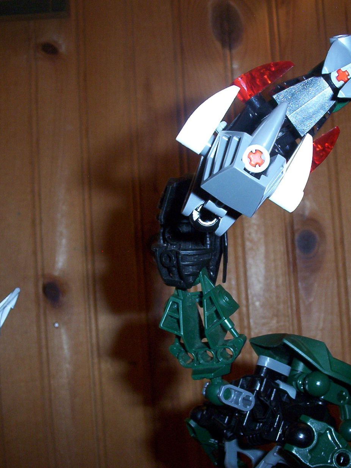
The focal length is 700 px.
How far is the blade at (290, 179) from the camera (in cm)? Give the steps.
Endpoints: (311, 136), (276, 204)
Physical size ≈ 2.3 cm
Apparent size = √((311 - 276)² + (204 - 136)²) = 76 px
Distance from the camera = focal length · physical size / apparent size = 700 · 2.3 / 76 = 21.2 cm
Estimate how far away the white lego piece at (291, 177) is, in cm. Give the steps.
Endpoints: (311, 135), (275, 203)
Physical size ≈ 2.3 cm
Apparent size = √((311 - 275)² + (203 - 135)²) = 77 px
Distance from the camera = focal length · physical size / apparent size = 700 · 2.3 / 77 = 20.9 cm
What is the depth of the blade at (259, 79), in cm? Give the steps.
Endpoints: (238, 97), (290, 61)
Physical size ≈ 2.1 cm
Apparent size = √((290 - 238)² + (97 - 61)²) = 63 px
Distance from the camera = focal length · physical size / apparent size = 700 · 2.1 / 63 = 23.3 cm
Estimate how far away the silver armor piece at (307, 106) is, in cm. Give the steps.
Endpoints: (287, 117), (329, 86)
Physical size ≈ 1.7 cm
Apparent size = √((329 - 287)² + (117 - 86)²) = 52 px
Distance from the camera = focal length · physical size / apparent size = 700 · 1.7 / 52 = 22.9 cm
